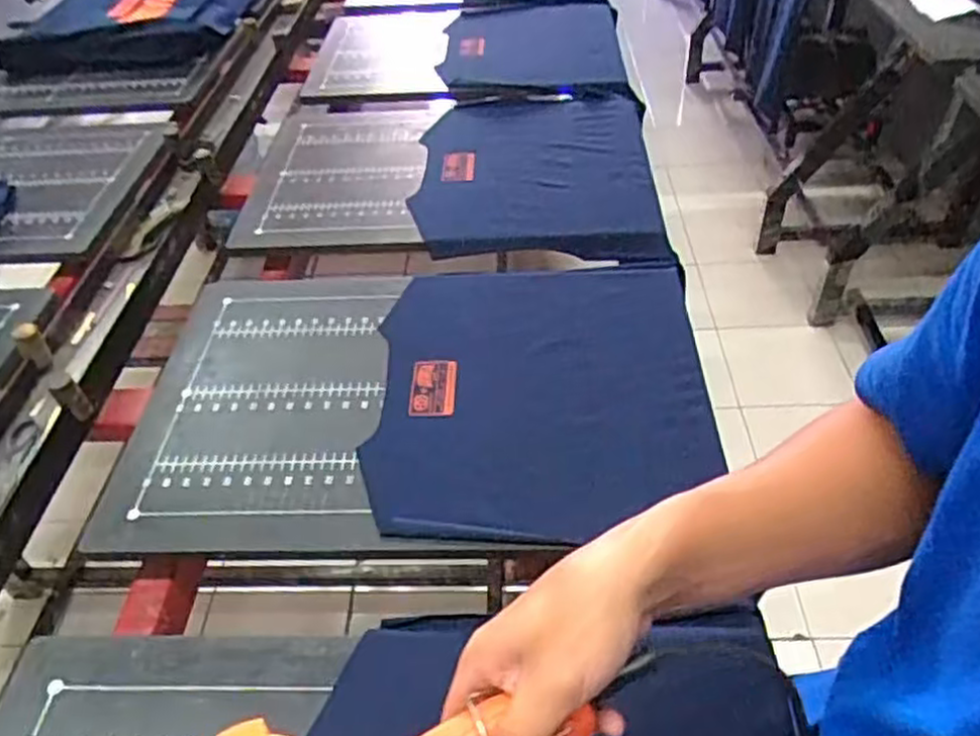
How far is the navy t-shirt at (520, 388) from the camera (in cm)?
80.9
